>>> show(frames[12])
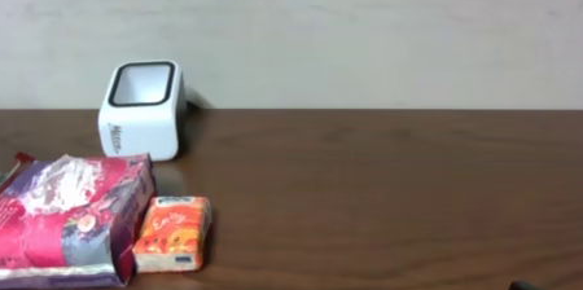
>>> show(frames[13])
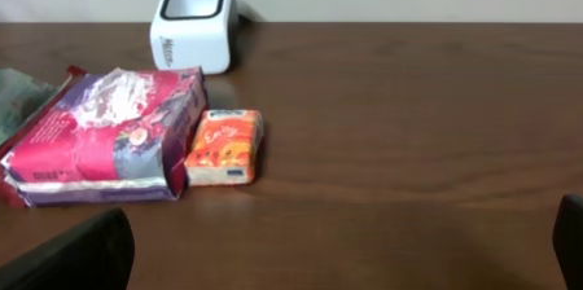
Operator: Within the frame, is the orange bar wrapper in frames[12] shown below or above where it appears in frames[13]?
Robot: Below
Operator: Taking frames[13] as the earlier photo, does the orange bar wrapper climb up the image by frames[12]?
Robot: No
